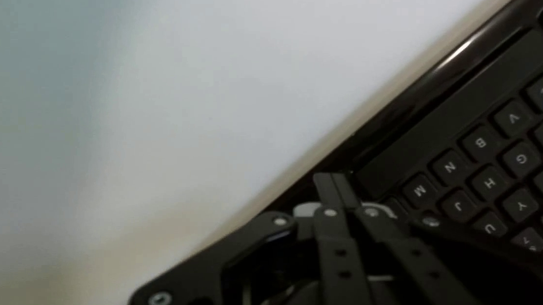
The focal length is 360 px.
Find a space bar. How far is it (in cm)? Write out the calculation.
Pixel: (532, 50)
Endpoints: (445, 100), (466, 126)
Size in pixels = √((466 - 445)² + (126 - 100)²) = 33 px
Physical size ≈ 1.7 cm
Depth = focal length · physical size / size in pixels = 360 · 1.7 / 33 = 18.5 cm
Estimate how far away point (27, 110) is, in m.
0.19
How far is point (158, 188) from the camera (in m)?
0.20
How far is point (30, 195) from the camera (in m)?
0.20
